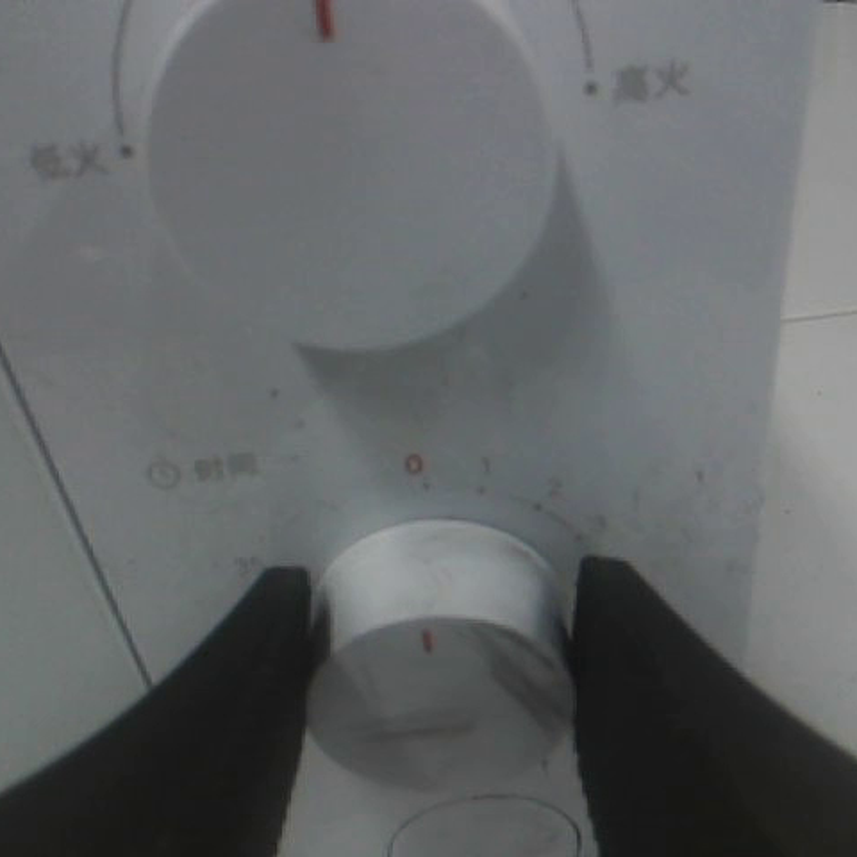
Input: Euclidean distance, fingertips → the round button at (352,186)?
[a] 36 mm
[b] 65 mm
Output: b
